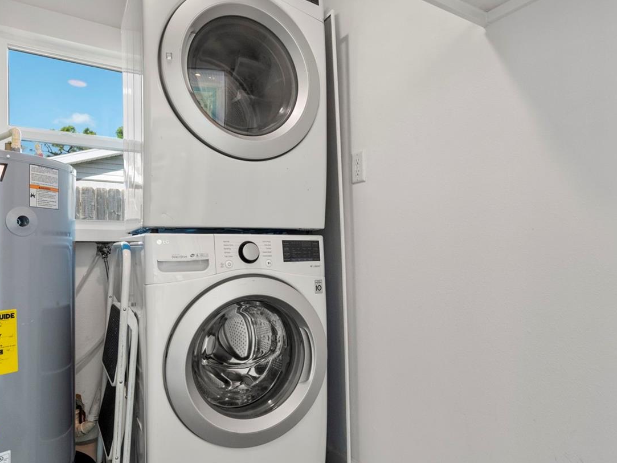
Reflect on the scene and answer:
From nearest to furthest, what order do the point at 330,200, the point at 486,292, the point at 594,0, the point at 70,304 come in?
the point at 594,0 → the point at 486,292 → the point at 70,304 → the point at 330,200

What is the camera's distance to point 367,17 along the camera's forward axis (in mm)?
1601

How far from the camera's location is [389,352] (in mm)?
1471

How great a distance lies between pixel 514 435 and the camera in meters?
1.09

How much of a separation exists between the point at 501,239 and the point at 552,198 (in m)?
0.16

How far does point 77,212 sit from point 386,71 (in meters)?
1.61

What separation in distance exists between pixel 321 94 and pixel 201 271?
806 mm

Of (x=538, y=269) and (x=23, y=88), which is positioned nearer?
(x=538, y=269)

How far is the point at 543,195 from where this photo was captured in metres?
1.04

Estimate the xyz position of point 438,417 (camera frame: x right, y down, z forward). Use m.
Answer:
(0.40, 0.58, 1.29)

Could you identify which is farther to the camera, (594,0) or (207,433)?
(207,433)

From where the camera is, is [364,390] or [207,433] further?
[364,390]

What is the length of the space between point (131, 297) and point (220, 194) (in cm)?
52

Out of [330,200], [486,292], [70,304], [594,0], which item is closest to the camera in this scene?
[594,0]

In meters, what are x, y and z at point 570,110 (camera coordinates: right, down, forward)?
(0.60, -0.28, 1.00)

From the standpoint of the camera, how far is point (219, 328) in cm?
146

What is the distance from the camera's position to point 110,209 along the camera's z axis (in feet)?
7.06

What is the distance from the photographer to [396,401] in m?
1.44

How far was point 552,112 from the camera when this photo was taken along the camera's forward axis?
1.03 meters

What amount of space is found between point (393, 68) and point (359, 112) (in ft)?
0.70

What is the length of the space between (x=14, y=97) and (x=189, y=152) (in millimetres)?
1357

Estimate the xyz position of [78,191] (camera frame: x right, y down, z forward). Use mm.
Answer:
(-1168, -201, 2081)

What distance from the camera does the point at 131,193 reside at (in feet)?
5.18
